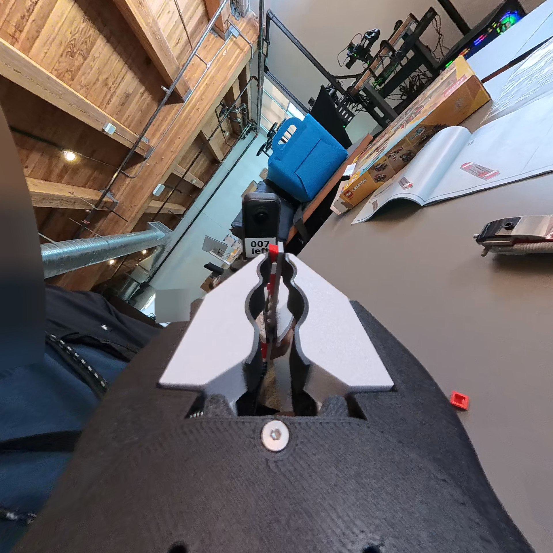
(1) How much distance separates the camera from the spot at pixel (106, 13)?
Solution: 98 inches
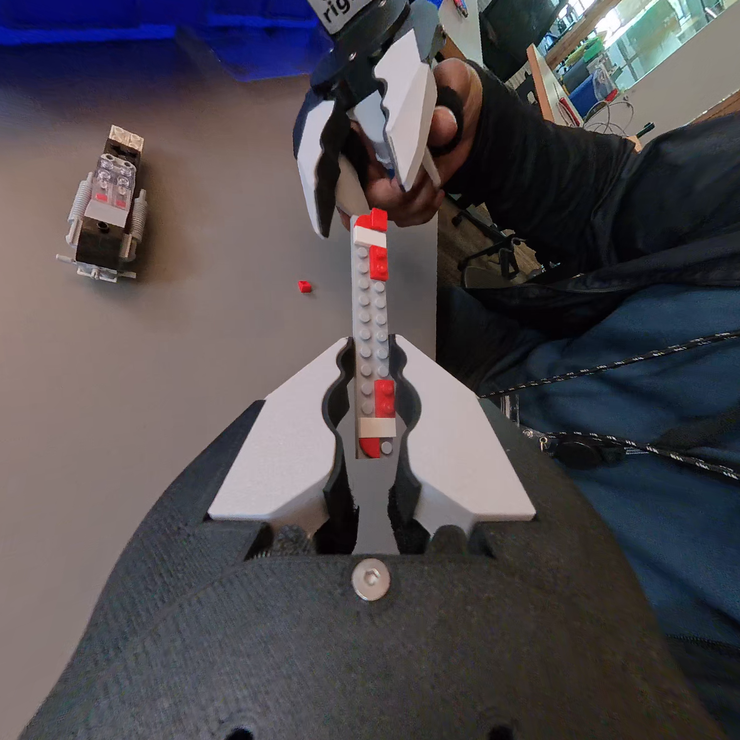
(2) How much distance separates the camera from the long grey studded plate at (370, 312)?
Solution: 5 inches
